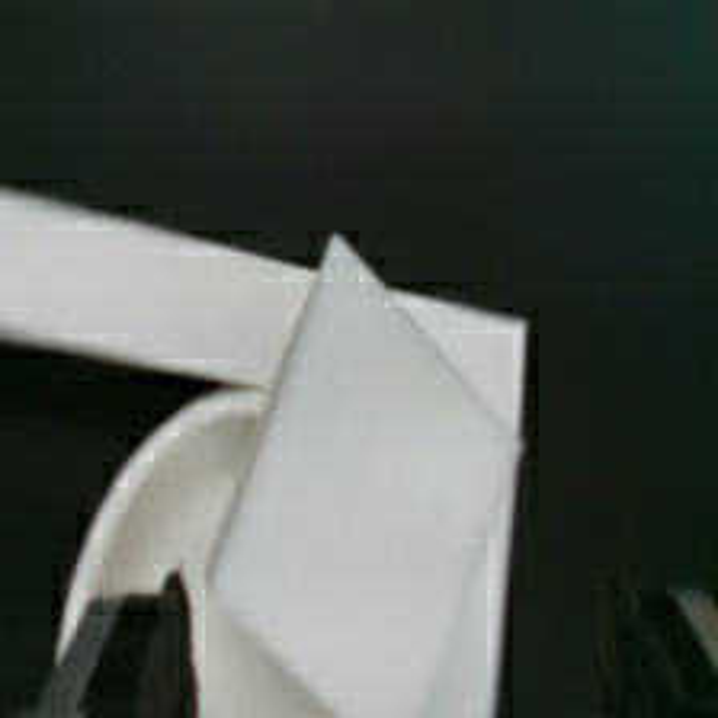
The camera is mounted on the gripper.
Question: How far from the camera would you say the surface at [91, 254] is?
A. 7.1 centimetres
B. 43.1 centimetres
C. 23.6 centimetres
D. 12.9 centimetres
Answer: D

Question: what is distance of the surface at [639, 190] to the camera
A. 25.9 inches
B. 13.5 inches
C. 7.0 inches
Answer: C

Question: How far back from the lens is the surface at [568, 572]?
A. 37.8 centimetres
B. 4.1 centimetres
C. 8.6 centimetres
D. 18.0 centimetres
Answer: D

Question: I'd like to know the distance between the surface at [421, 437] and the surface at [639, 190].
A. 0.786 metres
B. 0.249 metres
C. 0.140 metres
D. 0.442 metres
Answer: C

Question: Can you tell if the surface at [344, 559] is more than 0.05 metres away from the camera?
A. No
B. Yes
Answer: B

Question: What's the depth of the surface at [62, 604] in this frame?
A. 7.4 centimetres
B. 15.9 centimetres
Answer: B

